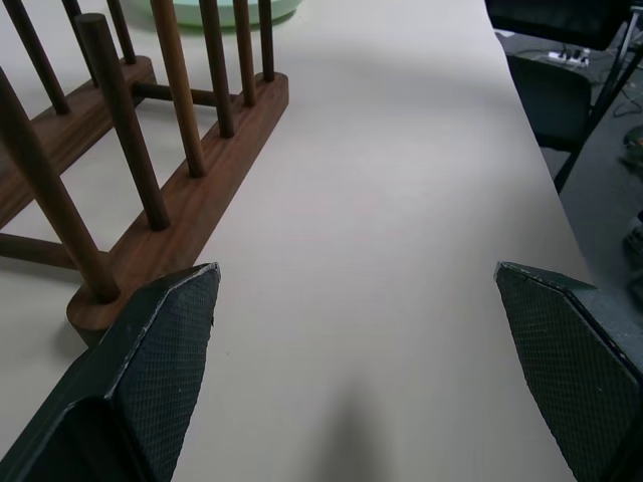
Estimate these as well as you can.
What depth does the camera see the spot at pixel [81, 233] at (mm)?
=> About 112 mm
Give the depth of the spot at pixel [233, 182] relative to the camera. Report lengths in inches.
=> About 8.0 in
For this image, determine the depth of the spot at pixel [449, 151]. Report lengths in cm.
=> About 24.7 cm
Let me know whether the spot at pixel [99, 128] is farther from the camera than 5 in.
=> Yes
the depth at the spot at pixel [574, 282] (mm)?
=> About 78 mm
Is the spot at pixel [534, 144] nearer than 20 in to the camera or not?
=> Yes
